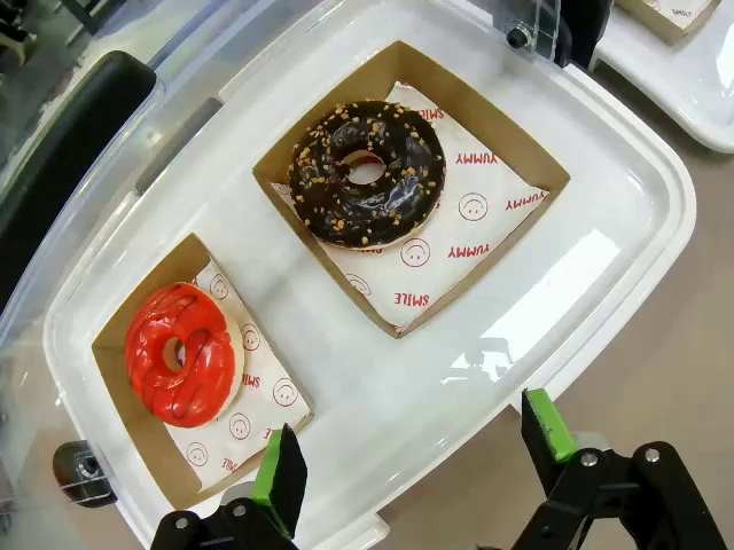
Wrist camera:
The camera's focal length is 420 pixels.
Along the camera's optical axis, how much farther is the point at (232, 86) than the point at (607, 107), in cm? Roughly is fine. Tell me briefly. 6 cm behind.
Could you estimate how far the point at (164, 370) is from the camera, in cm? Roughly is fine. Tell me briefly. Roughly 24 cm.
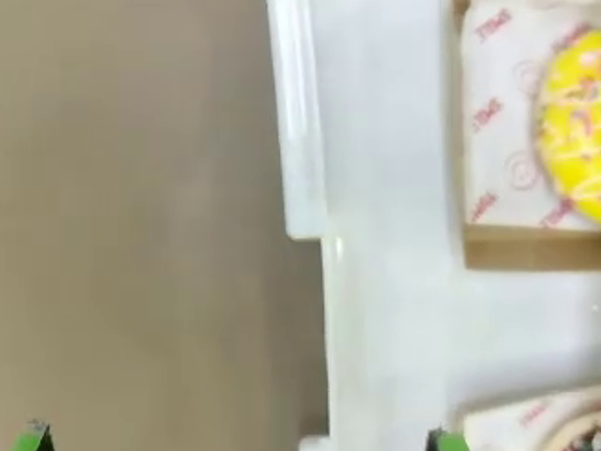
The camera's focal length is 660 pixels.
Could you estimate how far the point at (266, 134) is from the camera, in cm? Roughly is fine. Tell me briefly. Roughly 32 cm.
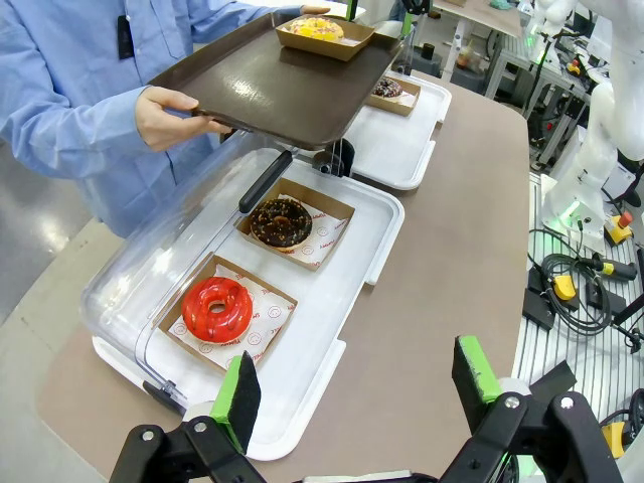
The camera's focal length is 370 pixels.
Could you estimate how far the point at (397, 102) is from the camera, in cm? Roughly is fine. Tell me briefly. Roughly 79 cm.
